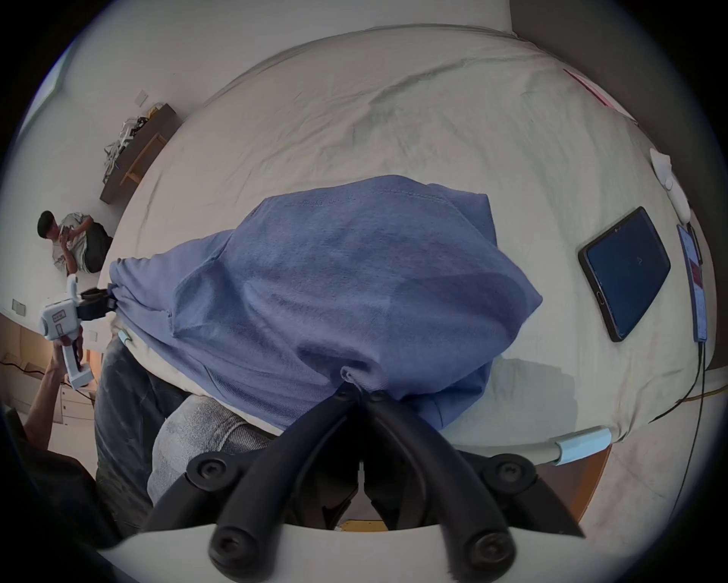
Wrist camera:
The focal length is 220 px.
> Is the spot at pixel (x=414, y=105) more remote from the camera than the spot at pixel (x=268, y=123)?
No
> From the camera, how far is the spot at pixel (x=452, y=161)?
15.2 cm
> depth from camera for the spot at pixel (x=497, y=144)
14.7 cm
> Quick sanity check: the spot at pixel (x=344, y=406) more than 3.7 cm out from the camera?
Yes
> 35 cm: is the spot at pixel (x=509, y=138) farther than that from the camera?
No
